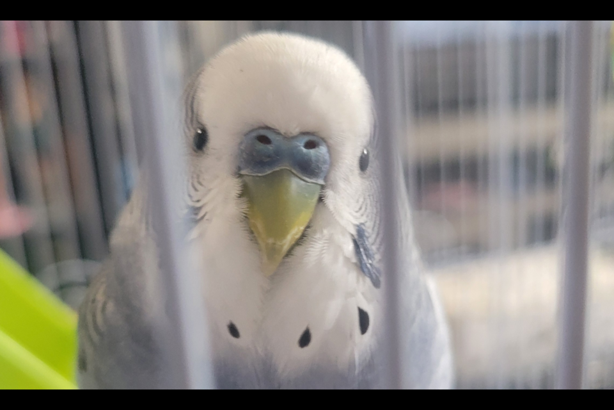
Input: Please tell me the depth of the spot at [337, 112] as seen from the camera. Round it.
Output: About 7 centimeters.
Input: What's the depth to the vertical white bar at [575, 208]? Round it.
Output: About 7 centimeters.
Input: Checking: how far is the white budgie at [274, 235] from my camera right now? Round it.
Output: About 7 centimeters.
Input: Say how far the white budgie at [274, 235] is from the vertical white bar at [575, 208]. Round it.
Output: About 3 centimeters.
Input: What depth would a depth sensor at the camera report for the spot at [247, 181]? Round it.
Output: About 7 centimeters.
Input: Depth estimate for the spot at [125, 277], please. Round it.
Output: About 8 centimeters.
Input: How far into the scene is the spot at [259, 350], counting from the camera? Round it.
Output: About 8 centimeters.
